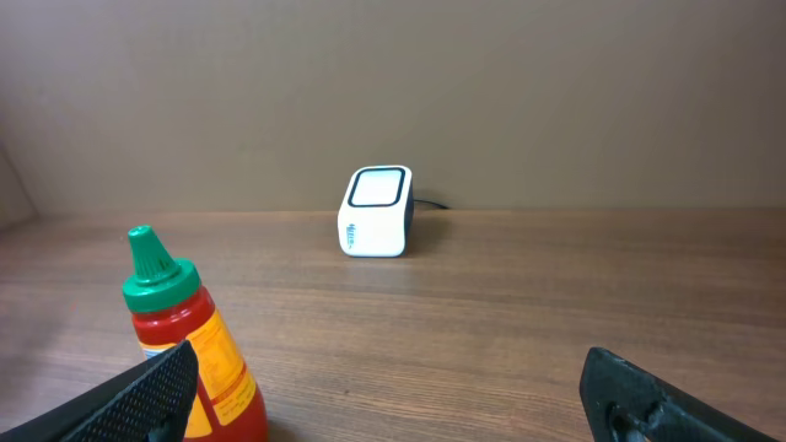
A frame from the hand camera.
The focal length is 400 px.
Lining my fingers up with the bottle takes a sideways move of 11.9 cm left.
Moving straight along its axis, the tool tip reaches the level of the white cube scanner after 40.4 cm.
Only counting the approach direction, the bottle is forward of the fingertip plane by 10.5 cm.
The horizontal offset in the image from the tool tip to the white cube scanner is 1.8 cm left.
